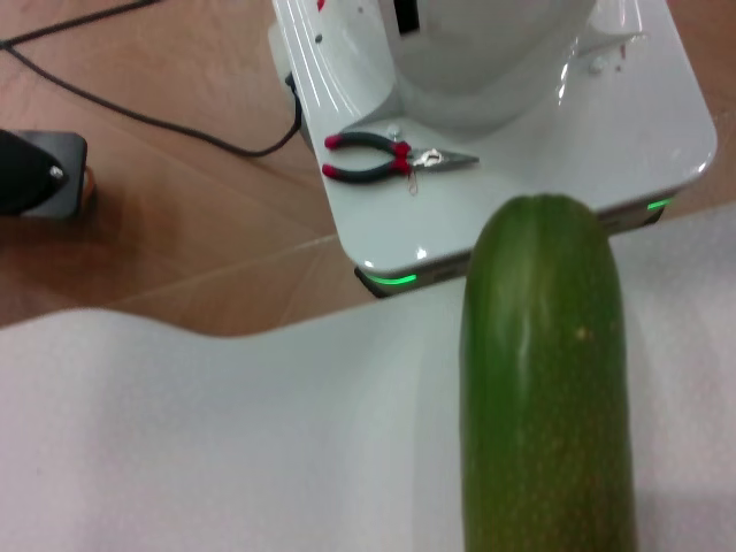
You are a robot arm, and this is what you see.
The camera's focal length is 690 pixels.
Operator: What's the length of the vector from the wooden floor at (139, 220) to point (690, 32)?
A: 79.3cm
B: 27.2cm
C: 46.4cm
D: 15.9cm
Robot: A
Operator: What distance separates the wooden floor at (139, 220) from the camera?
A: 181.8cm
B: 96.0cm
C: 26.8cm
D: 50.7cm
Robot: B
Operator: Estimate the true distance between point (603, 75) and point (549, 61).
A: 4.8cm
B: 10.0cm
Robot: B
